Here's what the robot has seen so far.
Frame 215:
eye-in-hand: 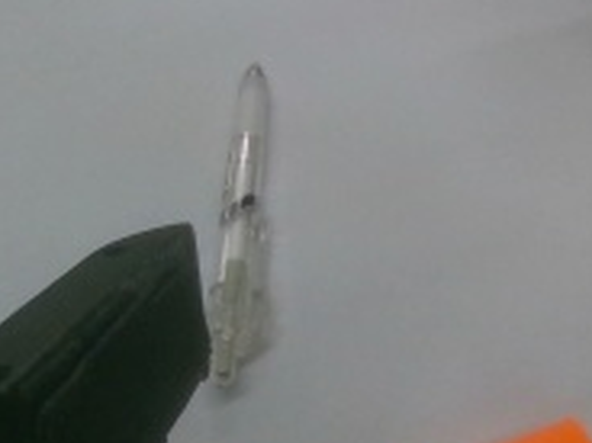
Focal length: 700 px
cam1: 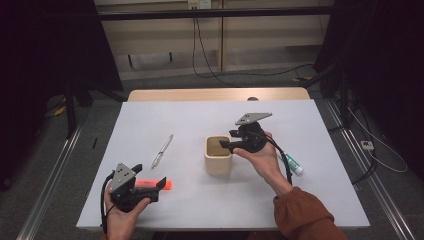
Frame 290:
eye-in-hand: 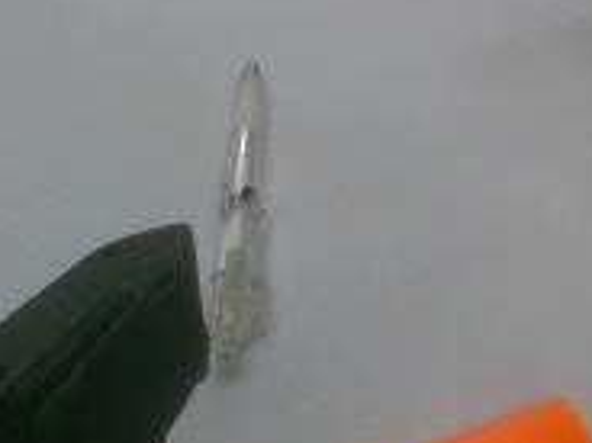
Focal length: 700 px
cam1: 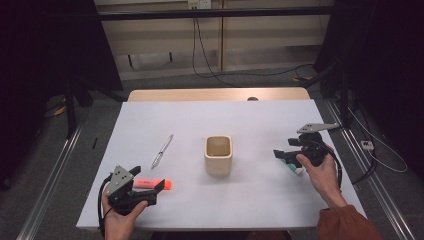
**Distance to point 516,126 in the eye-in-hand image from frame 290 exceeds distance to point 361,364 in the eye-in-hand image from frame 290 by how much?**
by 71 millimeters

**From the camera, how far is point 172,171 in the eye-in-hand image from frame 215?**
It's 251 millimeters away.

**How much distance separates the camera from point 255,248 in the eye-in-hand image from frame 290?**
219 millimeters.

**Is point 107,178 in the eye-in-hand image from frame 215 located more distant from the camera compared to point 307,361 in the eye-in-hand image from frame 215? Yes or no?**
yes

